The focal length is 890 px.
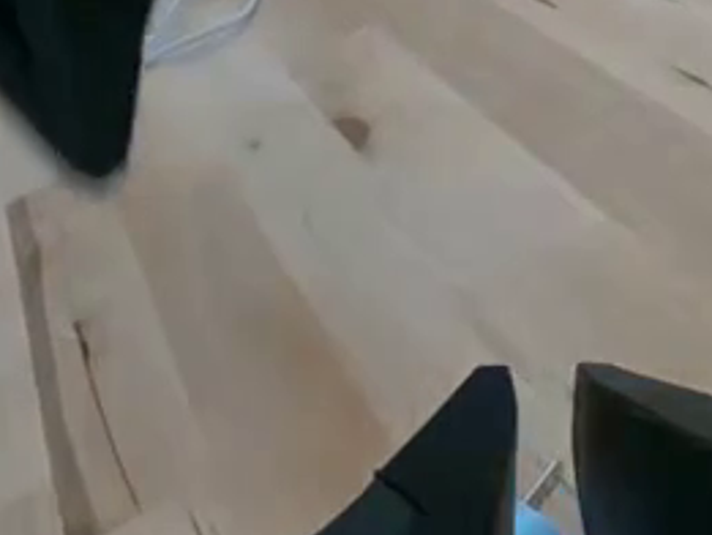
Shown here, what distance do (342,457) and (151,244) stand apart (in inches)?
5.44

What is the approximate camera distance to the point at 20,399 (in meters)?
0.30

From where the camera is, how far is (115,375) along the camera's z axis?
28.7cm

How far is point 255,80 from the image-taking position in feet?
1.29

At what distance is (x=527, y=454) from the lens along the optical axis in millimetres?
207

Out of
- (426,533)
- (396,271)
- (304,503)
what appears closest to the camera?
(426,533)

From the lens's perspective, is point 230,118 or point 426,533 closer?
point 426,533

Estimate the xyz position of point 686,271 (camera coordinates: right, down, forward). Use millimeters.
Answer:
(87, 1, 226)

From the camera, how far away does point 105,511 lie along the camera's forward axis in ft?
0.81

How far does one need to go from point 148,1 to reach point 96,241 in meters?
0.14

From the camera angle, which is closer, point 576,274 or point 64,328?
point 576,274

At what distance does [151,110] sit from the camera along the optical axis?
40.9 centimetres

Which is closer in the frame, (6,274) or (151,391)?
(151,391)

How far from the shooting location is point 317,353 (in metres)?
0.26

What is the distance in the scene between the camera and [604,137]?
0.28 m

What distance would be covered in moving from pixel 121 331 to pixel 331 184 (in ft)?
0.28

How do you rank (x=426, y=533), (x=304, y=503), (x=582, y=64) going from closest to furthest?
1. (x=426, y=533)
2. (x=304, y=503)
3. (x=582, y=64)

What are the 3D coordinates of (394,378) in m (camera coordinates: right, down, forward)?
(0.011, 0.030, 0.240)

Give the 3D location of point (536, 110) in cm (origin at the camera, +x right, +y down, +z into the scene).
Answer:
(6.3, -5.4, 30.2)

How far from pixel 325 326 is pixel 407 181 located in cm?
6.4

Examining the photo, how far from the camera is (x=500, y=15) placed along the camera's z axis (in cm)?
35.7

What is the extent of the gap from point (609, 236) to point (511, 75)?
0.326 feet

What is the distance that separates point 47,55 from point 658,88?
187 millimetres
